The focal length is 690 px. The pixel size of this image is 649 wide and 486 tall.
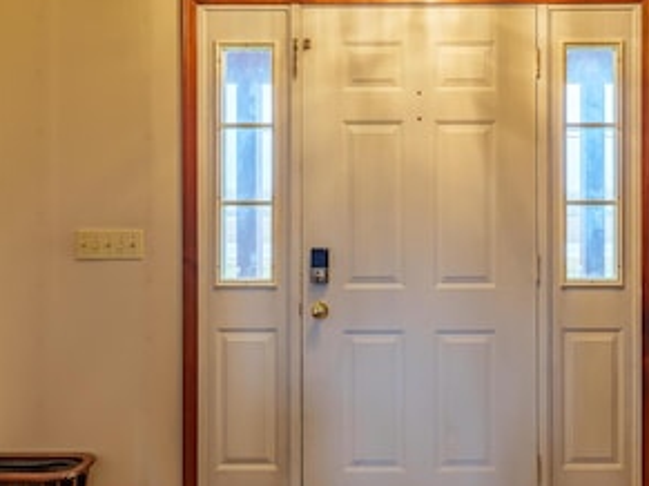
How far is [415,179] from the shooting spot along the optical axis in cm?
265

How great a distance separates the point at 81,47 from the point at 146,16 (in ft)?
0.92

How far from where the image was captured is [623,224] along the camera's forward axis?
2.55 metres

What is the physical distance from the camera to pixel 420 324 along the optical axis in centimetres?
269

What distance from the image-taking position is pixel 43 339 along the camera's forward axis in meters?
2.90

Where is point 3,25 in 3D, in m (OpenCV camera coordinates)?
(-1.23, -0.85, 2.84)

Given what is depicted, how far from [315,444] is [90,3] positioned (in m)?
1.94

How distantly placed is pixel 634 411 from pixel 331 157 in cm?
154

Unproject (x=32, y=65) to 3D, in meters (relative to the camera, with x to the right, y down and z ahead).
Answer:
(-1.12, -0.70, 2.84)

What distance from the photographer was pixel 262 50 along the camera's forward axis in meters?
2.73

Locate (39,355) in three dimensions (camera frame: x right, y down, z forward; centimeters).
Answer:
(-109, 43, 290)

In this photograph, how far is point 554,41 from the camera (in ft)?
8.32

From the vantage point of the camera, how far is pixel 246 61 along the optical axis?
274cm

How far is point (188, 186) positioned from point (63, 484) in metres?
1.19

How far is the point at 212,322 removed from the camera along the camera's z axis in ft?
9.21

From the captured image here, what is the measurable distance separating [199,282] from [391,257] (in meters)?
0.75

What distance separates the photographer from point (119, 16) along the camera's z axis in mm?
2783

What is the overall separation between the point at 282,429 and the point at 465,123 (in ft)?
4.57
